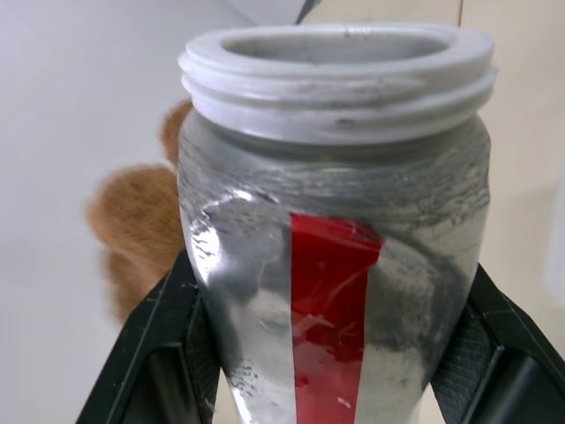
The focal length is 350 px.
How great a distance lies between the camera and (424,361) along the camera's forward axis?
0.065 meters

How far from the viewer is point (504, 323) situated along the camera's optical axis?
6.0cm

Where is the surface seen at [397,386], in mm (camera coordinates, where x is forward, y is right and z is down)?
(65, 22, 33)

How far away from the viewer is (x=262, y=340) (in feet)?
0.202

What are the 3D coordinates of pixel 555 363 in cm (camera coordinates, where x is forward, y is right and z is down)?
(5.6, 4.4, 2.4)

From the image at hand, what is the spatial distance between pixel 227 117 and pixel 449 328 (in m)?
0.055

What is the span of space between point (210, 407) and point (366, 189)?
0.184ft

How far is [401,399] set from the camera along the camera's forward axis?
68 millimetres

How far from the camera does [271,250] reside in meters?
0.055

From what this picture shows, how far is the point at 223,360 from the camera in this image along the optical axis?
0.231 feet

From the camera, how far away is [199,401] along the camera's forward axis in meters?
0.067

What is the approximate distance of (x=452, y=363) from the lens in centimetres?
6.8

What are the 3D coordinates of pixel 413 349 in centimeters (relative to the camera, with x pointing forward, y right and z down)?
(6.2, 2.3, 2.4)

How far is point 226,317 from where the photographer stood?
0.063m

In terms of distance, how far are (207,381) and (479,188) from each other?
0.208ft

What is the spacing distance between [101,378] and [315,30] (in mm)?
75

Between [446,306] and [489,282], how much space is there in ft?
0.049

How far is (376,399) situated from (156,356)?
4.1 cm
